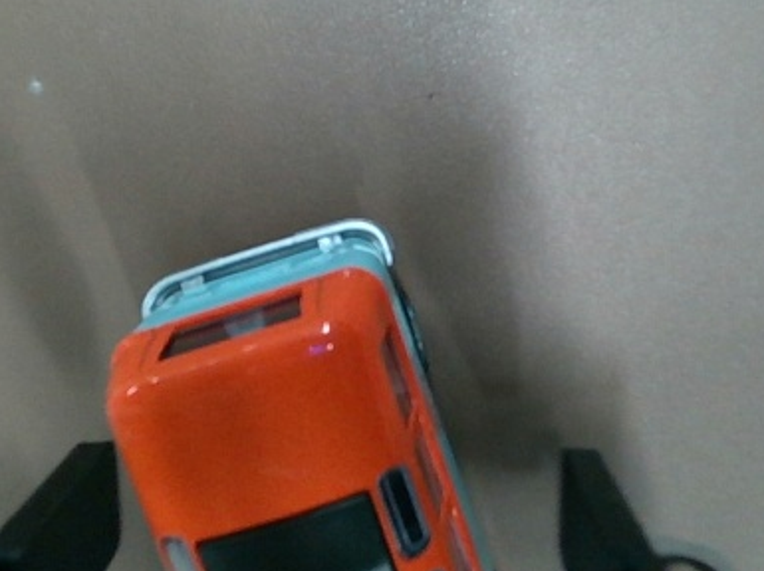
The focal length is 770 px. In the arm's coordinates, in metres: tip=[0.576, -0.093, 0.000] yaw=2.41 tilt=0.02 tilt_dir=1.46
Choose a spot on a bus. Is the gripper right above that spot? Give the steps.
Bus: pixel (294, 468)
Spot straight below the gripper: (347, 468)
Error right in the image ≈ -0.005 m
Error up in the image ≈ 0.026 m
Image right, in the arm's axes = (cos(yaw), sin(yaw)) = (cos(2.41), sin(2.41)) = (-0.744, 0.668)
Image up, in the arm's axes = (-sin(yaw), cos(yaw)) = (-0.668, -0.744)
Move = error right · image right + error up · image up = -0.005 · (-0.744, 0.668) + 0.026 · (-0.668, -0.744) = (-0.014, -0.023) m
Goal = tip + move = (0.576, -0.093) + (-0.014, -0.023) = (0.562, -0.116) m
Distance to move = √((-0.014)² + (-0.023)²) = 0.027 m
Lined up (within 0.02 m)? 0.027 ≥ 0.02, so no
